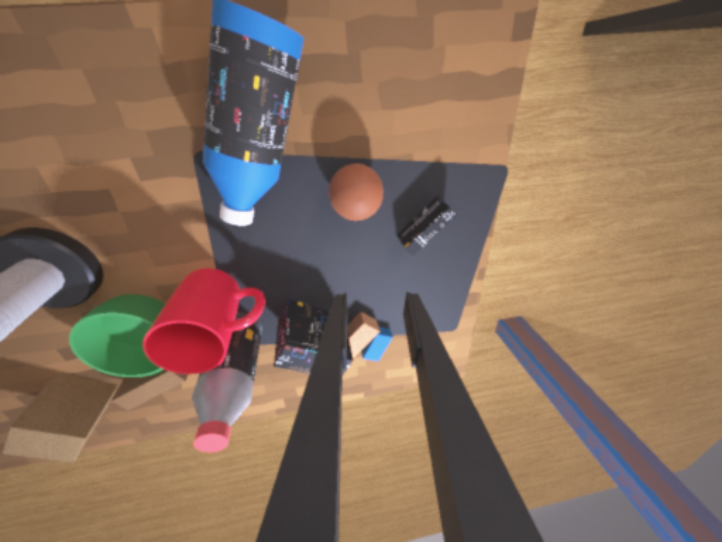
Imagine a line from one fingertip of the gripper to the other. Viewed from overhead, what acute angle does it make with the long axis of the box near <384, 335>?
About 67 deg

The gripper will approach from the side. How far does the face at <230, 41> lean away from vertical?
About 64 deg

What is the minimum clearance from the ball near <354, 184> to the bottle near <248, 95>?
About 5 cm

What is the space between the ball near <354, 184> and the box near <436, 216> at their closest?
About 6 cm

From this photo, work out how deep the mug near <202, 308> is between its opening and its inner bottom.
About 9 cm

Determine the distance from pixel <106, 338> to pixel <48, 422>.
About 11 cm

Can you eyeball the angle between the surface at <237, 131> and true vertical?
About 85 deg

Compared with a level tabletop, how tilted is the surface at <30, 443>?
About 0 deg

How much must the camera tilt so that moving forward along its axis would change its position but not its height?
About 57 deg

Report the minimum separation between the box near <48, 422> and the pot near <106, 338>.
About 8 cm

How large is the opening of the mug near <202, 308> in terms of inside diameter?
About 7 cm

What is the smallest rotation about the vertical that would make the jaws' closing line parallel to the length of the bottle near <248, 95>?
About 72 deg

